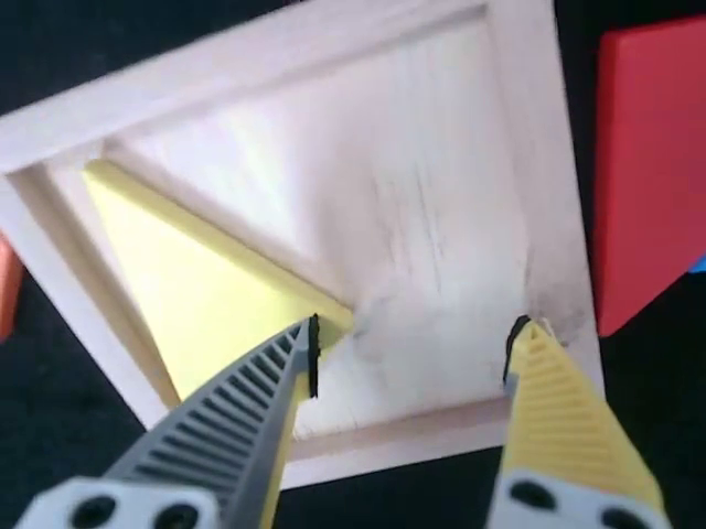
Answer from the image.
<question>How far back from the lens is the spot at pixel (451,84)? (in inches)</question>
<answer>3.7</answer>
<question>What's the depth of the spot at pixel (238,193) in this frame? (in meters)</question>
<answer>0.108</answer>
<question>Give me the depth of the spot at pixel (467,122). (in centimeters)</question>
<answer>9.7</answer>
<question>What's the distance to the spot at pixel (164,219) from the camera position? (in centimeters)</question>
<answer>10.8</answer>
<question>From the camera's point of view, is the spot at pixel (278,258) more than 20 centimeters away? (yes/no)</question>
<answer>No</answer>
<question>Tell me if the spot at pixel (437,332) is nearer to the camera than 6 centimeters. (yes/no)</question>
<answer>No</answer>
